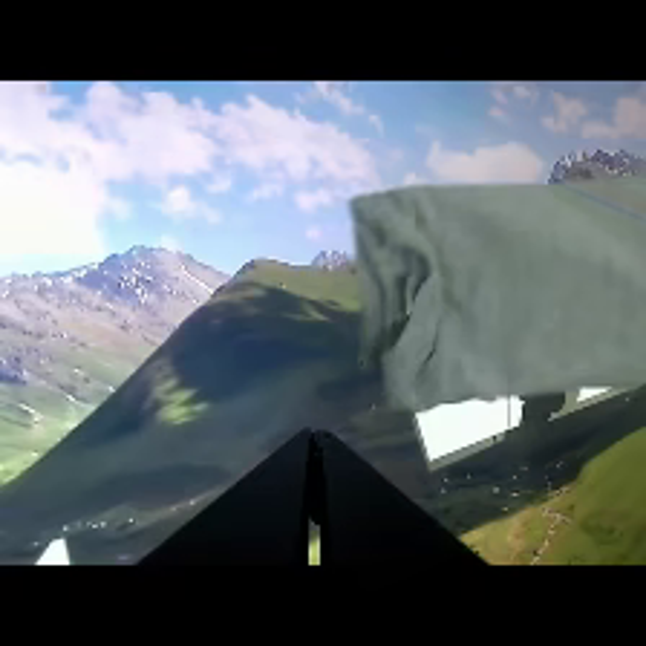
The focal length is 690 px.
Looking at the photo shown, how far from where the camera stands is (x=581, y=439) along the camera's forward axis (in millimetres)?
593

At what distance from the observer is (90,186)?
1.539 feet

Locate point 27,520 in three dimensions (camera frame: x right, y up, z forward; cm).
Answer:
(-16.6, -11.3, 42.0)

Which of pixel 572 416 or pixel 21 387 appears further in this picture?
pixel 572 416

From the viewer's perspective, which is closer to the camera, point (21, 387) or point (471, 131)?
point (21, 387)

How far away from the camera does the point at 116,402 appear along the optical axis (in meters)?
0.45

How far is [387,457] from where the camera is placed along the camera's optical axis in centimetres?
52.0

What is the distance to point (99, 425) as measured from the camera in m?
0.44

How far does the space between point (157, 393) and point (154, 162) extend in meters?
0.16

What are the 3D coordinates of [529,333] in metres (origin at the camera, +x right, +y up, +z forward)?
(0.194, 0.001, 0.588)

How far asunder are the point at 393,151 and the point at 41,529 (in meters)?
0.38

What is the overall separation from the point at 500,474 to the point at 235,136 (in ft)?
1.10

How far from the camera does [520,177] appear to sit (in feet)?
2.03

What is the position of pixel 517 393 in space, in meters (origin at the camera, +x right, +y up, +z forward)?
(0.180, -0.049, 0.575)

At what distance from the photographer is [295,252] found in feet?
1.70

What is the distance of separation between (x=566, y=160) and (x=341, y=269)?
10.63 inches

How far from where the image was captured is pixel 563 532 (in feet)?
1.88

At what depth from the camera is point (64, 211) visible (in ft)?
1.51

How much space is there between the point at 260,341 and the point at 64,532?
0.18 m

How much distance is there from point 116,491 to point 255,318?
0.15m

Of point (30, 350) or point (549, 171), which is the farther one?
point (549, 171)
